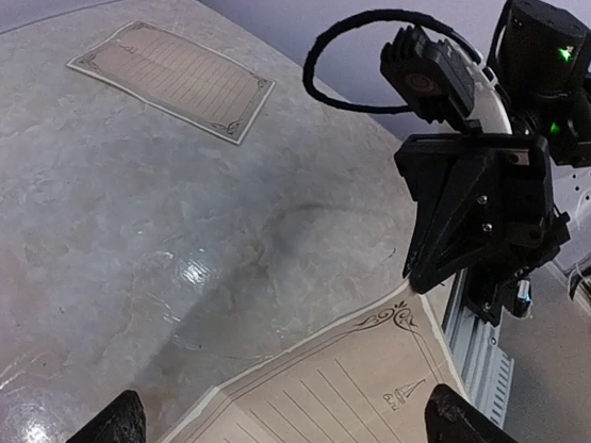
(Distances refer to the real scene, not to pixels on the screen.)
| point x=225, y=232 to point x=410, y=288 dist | 0.212 meters |
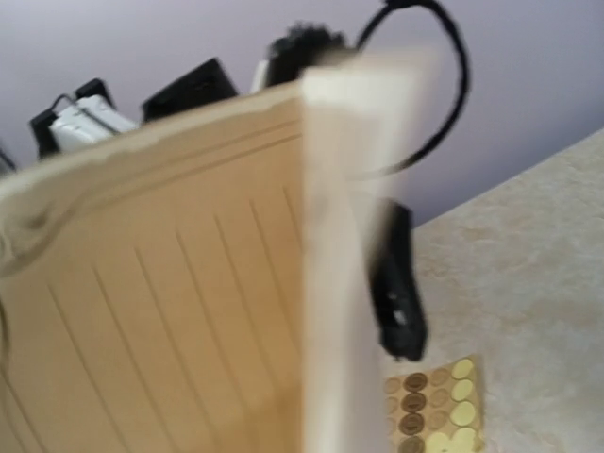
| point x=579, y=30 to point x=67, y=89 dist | 0.825 meters |
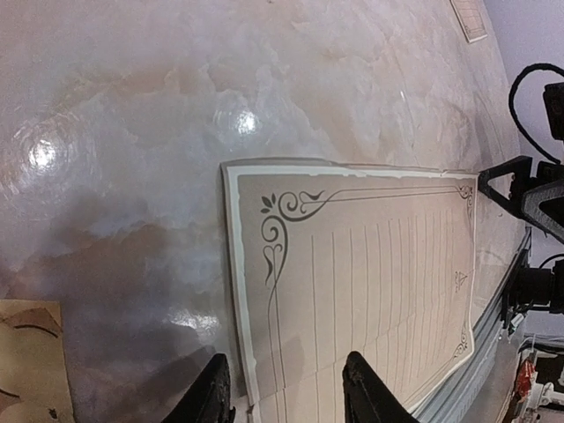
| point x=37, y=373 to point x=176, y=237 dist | 0.064 meters |
